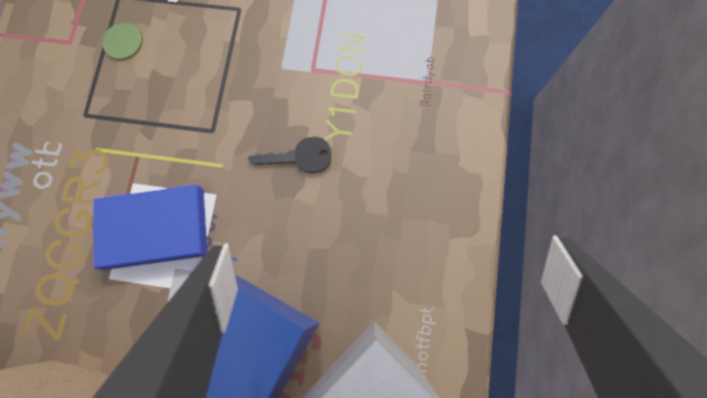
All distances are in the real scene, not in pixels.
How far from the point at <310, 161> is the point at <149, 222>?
8.4 cm
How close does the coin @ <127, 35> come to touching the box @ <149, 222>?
8.1 cm
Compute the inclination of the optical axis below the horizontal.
77°
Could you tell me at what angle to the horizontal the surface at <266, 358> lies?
0°
